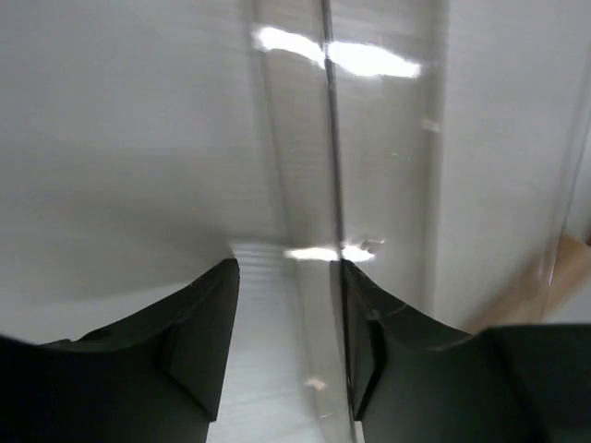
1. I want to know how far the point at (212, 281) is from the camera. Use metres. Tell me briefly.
Depth: 0.116 m.
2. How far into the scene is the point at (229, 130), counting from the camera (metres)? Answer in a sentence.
I'd say 0.126 m.
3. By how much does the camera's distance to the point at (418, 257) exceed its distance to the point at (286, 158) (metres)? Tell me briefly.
Around 0.046 m, I think.
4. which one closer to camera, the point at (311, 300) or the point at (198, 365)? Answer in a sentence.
The point at (198, 365) sits closer.
